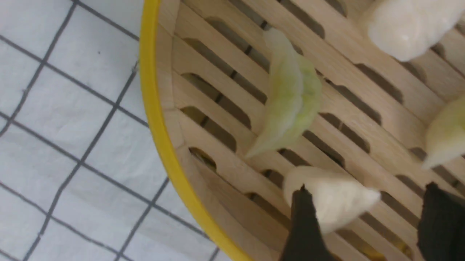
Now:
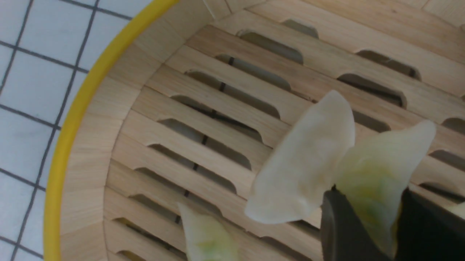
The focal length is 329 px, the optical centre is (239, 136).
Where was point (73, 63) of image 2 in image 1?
out of view
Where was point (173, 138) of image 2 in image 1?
out of view
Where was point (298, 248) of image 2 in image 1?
[372, 102]
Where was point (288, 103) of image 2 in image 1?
out of view
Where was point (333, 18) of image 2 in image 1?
out of view
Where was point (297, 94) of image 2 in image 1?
out of view
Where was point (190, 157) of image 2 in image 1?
out of view
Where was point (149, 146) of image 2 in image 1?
out of view
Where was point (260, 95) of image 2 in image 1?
out of view
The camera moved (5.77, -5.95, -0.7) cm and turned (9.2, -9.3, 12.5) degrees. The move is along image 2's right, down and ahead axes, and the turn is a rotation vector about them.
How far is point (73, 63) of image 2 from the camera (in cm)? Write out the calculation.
In image 1: out of view, so can't triangulate
Depth by eye ≈ 20.7 cm
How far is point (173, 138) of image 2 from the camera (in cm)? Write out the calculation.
In image 1: out of view, so can't triangulate
Depth by eye ≈ 16.7 cm
